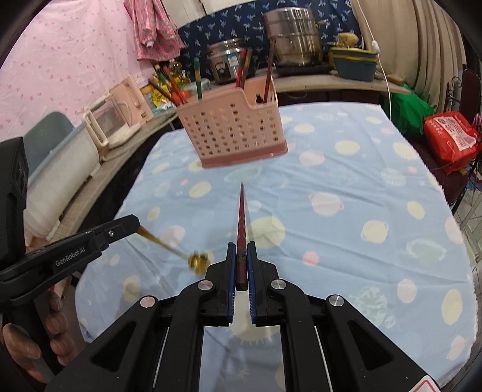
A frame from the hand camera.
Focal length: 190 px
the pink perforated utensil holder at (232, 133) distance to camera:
0.325 metres
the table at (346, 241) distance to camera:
0.199 metres
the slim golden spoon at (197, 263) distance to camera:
0.237 metres
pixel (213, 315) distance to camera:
0.062 metres
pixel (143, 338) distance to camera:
0.043 metres
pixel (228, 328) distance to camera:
0.170 metres
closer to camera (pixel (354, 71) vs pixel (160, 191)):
pixel (160, 191)
